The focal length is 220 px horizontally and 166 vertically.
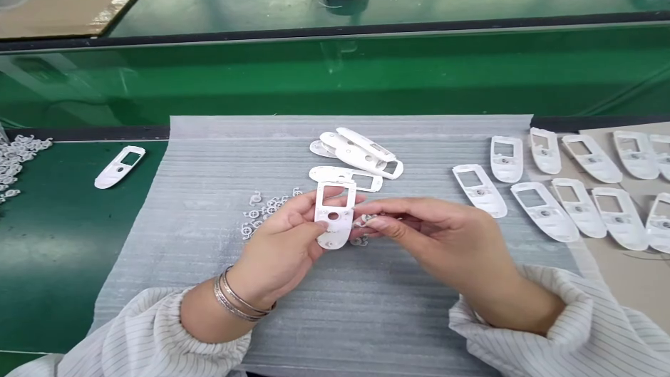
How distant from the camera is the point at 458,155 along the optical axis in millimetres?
340

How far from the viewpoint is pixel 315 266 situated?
24.5 cm

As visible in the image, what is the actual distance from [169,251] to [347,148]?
0.914 ft

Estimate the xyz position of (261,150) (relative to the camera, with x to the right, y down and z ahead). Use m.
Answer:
(-0.110, -0.075, 0.318)

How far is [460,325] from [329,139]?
0.281 m

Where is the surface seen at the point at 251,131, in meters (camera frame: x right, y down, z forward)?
(-0.127, -0.115, 0.325)

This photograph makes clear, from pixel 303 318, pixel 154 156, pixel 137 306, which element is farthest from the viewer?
pixel 154 156

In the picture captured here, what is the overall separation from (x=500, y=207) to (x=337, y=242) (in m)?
0.209

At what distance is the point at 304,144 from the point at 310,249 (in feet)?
0.665

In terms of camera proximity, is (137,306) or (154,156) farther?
(154,156)

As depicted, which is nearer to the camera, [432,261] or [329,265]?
[432,261]

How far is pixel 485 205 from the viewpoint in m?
0.297

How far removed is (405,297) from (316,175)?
209mm

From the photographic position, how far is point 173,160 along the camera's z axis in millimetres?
298

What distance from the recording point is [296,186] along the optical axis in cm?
29.4

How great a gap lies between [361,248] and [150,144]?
0.365 m

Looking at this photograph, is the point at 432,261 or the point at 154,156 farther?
the point at 154,156

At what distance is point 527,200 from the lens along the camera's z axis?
31.4cm

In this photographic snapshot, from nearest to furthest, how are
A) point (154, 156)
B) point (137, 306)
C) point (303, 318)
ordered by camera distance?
point (137, 306)
point (303, 318)
point (154, 156)

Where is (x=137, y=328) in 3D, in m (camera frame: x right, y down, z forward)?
(-0.143, 0.135, 0.133)

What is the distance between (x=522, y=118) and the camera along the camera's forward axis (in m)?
0.368

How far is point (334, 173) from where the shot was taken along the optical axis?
302 millimetres

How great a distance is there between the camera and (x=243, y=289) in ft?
0.495
